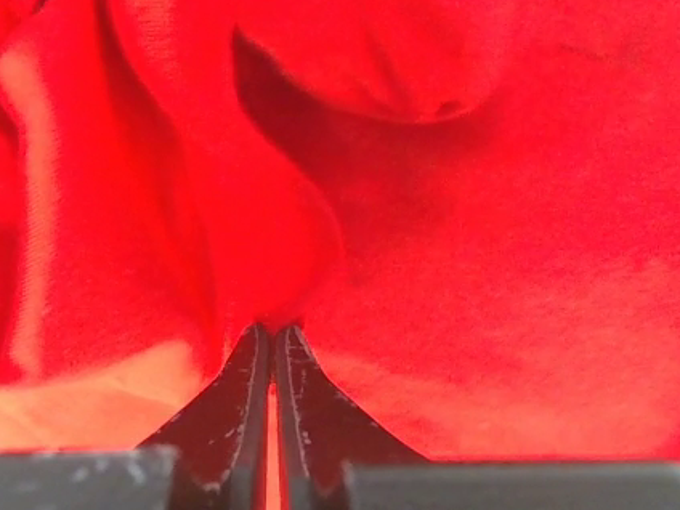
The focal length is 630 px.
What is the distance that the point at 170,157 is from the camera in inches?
4.88

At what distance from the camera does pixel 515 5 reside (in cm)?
8.6

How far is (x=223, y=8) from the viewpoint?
10.2 centimetres

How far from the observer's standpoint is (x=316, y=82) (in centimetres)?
10.3

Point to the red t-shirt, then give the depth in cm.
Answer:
(485, 194), 13.4 cm

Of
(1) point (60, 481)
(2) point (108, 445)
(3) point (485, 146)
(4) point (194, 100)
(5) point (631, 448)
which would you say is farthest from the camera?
(2) point (108, 445)

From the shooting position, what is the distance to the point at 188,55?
0.340 feet

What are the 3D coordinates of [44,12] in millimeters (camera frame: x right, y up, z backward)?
(-49, 40, -99)

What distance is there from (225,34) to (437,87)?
3.7 cm

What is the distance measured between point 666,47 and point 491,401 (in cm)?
8.4

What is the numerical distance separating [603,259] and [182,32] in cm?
9.4

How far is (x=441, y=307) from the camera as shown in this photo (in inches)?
5.73

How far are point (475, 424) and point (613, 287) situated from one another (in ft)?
0.156

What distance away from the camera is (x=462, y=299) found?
14.4cm

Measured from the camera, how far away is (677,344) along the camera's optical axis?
5.40 inches

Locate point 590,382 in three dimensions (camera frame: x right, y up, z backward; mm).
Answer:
(56, -29, -146)

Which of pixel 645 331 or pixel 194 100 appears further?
pixel 645 331

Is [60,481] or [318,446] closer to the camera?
[60,481]
